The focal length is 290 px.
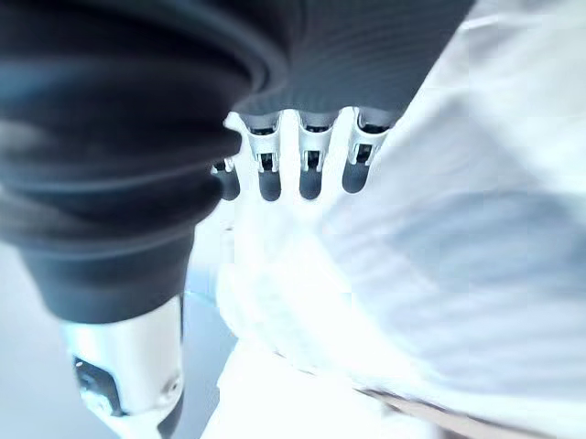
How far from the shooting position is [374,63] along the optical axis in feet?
0.237

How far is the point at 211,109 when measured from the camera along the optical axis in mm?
63

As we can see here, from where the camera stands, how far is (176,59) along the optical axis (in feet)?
0.170

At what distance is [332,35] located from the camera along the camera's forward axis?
0.205 ft

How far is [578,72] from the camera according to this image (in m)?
0.163

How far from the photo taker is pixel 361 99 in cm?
9.0

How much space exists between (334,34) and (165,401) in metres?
0.144

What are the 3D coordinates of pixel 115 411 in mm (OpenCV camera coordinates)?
(-61, 66, 107)

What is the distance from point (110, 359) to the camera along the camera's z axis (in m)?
0.093

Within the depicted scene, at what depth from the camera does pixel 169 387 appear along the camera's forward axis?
11.7 cm

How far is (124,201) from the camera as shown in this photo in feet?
0.208

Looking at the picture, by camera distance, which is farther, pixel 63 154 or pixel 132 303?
pixel 132 303

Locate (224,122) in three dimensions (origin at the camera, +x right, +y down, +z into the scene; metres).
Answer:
(-0.013, -0.027, 0.069)

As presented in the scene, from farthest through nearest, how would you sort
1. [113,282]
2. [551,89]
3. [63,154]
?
[551,89]
[113,282]
[63,154]

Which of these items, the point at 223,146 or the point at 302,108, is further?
the point at 302,108

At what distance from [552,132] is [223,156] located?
0.217 meters

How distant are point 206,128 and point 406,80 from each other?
0.188 ft

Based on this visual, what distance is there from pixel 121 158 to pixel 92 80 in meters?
0.013

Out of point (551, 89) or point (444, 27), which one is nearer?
point (444, 27)

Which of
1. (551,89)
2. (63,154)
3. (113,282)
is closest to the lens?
(63,154)

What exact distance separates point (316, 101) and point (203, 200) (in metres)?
0.048

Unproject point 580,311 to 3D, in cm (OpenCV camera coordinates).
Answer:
(20.6, 5.4, 19.6)
